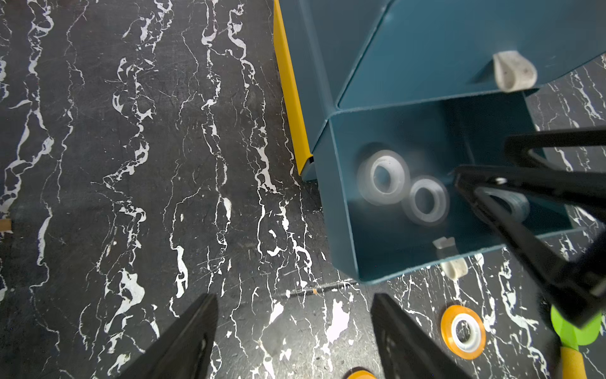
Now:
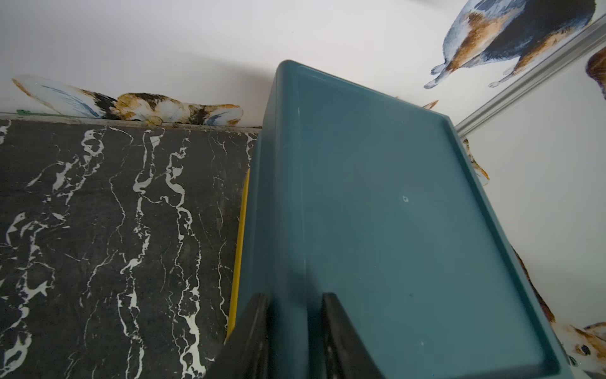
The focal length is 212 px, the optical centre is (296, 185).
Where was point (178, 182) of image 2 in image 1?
[239, 37]
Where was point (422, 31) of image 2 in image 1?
out of view
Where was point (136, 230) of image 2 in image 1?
[209, 77]
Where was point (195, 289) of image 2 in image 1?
[262, 128]
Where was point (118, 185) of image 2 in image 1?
[189, 38]
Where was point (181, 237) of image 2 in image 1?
[246, 85]
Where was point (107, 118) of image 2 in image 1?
out of view
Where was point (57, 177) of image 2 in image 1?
[142, 31]
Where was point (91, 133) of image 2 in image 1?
out of view
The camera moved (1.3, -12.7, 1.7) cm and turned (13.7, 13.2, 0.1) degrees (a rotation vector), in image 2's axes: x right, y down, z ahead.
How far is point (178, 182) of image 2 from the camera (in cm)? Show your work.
In image 1: (239, 37)
Lens distortion: small, but non-square pixels can throw off triangulation
Estimated depth ≈ 31.9 cm
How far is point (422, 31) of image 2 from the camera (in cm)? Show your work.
In image 1: out of view, so can't triangulate
Estimated depth ≈ 34.2 cm
